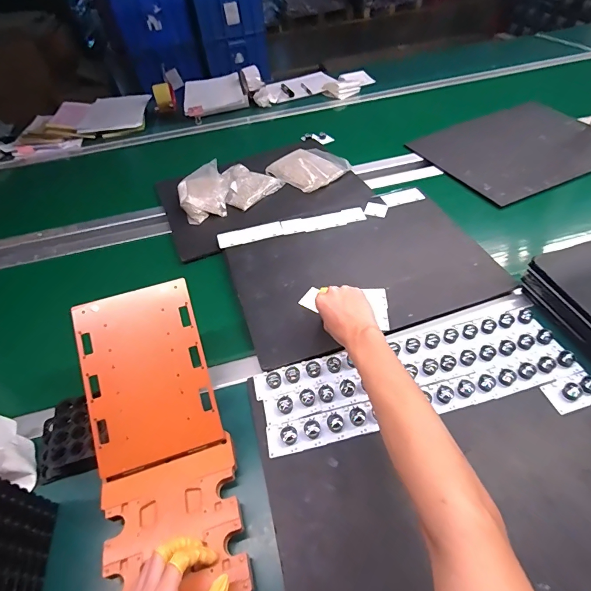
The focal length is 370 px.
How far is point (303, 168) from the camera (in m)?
0.97
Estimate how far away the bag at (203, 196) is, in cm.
91.4
